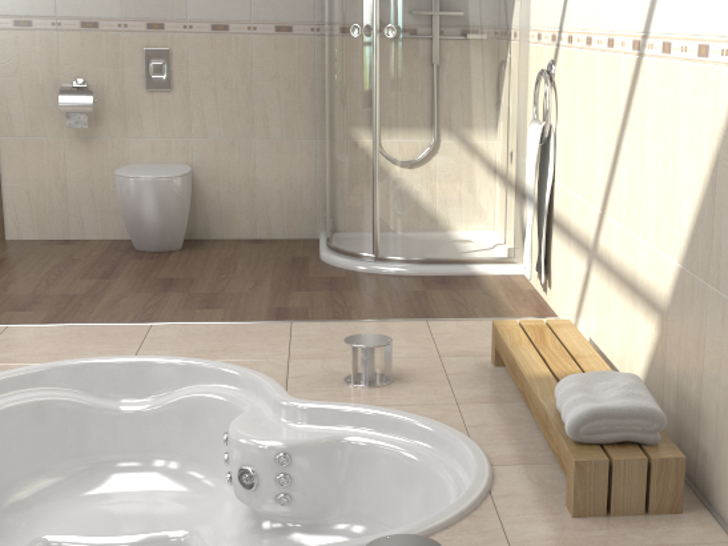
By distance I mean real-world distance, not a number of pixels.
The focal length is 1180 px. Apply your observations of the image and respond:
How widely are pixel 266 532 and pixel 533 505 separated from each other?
101 centimetres

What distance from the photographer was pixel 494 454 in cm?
303

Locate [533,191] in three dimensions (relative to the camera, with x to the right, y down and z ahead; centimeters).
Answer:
(65, -32, 453)

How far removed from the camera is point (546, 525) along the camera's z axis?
102 inches

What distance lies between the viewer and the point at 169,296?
4817 mm

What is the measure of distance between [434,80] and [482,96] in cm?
22

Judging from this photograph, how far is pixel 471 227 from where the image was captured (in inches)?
205

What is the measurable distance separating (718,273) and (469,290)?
7.53ft

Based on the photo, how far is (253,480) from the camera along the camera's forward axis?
11.0 ft

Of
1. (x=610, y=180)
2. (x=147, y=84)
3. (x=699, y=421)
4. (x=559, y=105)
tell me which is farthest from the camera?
(x=147, y=84)

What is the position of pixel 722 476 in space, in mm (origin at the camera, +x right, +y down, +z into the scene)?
(815, 463, 2616)

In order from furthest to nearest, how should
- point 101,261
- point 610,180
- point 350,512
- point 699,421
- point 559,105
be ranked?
point 101,261, point 559,105, point 610,180, point 350,512, point 699,421

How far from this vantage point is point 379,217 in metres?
5.24

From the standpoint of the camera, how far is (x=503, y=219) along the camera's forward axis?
17.0 feet

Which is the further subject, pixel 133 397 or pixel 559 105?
pixel 559 105

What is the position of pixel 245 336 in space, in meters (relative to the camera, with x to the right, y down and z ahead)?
(-0.41, 0.22, 4.21)

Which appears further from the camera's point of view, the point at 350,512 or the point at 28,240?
the point at 28,240

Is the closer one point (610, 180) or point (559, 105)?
point (610, 180)

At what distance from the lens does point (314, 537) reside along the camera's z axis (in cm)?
338

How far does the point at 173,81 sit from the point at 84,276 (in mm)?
1200

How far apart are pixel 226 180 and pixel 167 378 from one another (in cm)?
227

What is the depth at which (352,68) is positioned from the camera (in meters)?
5.19

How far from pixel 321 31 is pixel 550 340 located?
2.75 meters
